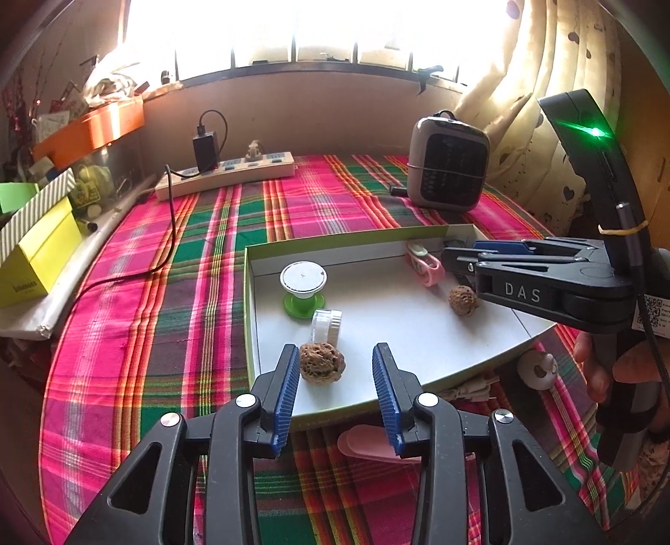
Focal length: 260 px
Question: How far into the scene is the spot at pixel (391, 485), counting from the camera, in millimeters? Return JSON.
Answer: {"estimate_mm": 116}

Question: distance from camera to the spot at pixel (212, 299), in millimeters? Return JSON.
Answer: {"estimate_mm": 213}

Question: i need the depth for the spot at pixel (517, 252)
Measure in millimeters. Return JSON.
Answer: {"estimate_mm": 152}

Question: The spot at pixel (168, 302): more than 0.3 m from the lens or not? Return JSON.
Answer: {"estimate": false}

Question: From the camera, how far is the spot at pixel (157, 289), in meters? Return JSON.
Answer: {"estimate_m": 0.216}

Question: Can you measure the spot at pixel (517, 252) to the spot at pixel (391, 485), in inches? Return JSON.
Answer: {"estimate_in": 6.9}

